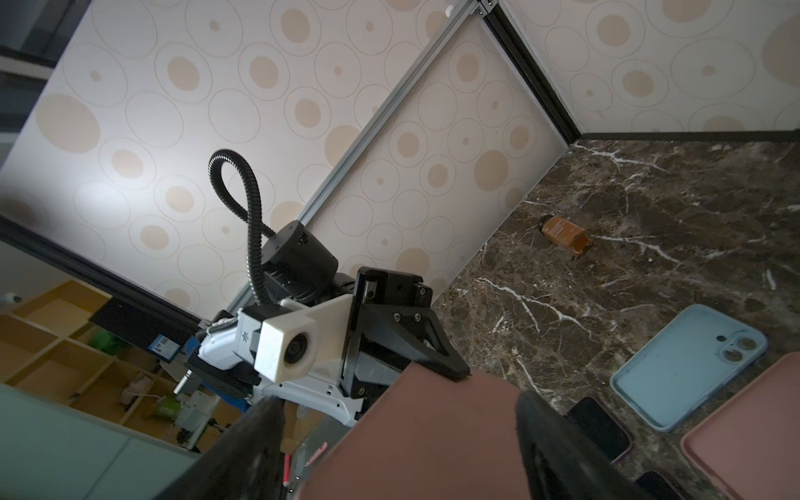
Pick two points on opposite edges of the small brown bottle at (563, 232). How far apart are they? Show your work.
True span ≈ 10.5 cm
Edges: (542, 219), (589, 248)
Span in pixels = √((589 - 542)² + (248 - 219)²) = 55 px
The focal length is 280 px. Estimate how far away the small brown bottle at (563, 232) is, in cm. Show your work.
Distance = focal length · true span / span in pixels = 280 · 10.5 / 55 = 53.5 cm
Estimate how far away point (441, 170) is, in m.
0.762
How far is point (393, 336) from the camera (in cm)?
20.0
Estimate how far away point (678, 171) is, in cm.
48.5
